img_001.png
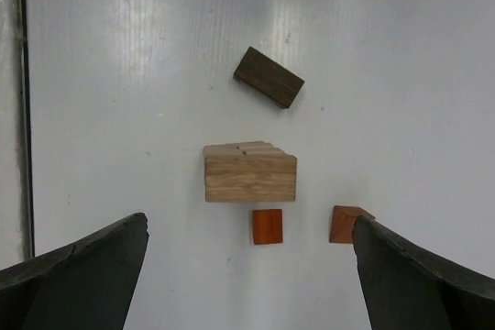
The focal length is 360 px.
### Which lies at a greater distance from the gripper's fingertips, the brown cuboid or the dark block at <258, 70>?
The dark block.

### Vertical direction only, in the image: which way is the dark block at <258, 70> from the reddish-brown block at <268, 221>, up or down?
Up.

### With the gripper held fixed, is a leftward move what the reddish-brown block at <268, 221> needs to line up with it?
Yes.

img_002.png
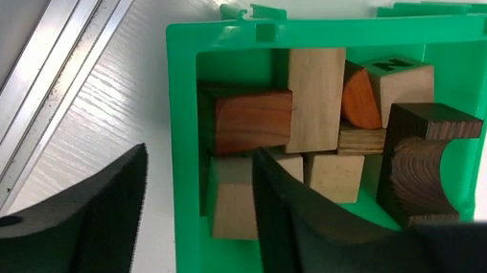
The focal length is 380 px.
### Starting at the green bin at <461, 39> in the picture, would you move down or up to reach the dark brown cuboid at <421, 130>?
Down.

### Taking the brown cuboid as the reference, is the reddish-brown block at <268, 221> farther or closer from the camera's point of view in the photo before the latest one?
Farther.

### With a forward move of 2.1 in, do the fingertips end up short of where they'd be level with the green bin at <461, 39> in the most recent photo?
No.

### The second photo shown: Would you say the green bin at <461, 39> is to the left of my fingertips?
No.

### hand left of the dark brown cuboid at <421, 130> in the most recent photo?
Yes.

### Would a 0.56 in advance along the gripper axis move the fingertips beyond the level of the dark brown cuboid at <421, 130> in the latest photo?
No.

